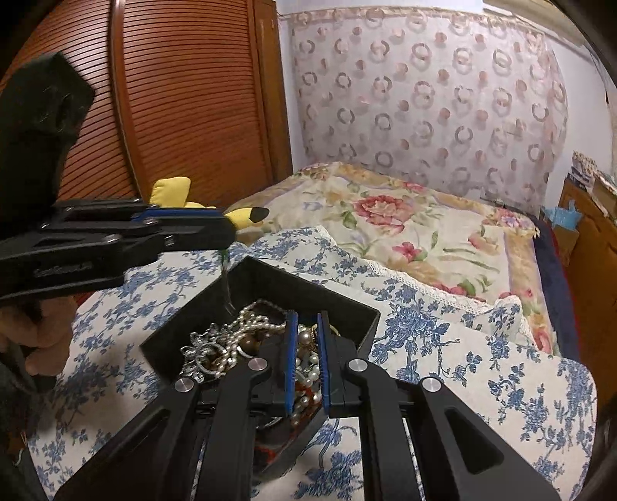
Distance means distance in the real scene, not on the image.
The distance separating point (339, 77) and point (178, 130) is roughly 1.475 m.
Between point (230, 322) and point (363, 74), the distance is 1.993 m.
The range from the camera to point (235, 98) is 0.883 m.
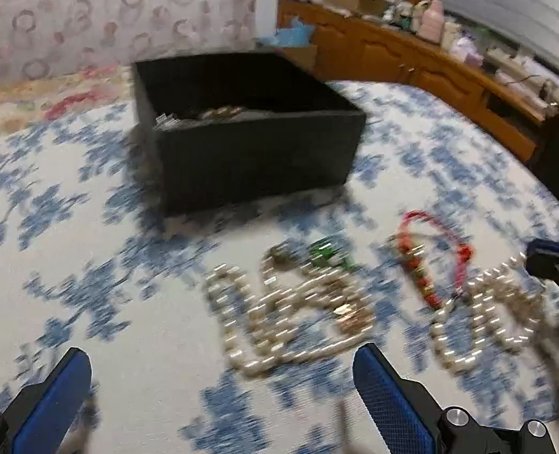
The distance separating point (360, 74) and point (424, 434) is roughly 1.788 m.
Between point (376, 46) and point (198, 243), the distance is 1.657 m.
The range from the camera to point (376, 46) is 1.435 m.
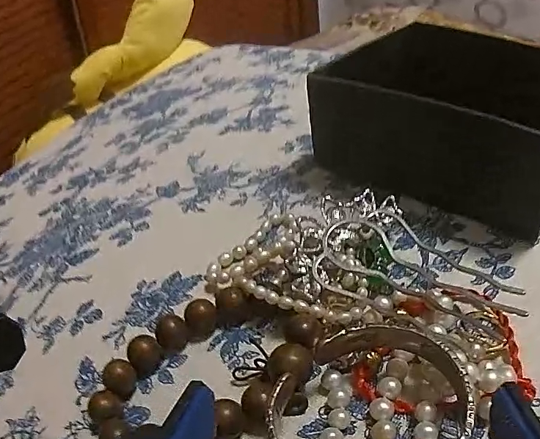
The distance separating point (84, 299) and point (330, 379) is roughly 0.128 m.
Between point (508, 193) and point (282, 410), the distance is 0.131 m.
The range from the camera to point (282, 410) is 0.132 m.
